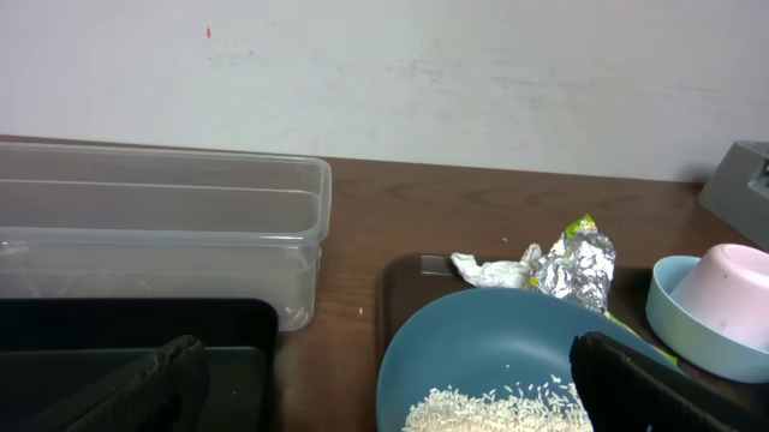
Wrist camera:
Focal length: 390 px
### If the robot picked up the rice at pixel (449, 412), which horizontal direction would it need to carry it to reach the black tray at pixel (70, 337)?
left

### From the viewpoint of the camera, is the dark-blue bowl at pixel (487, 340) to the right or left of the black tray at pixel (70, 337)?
right

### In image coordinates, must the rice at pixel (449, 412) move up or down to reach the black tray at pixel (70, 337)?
up

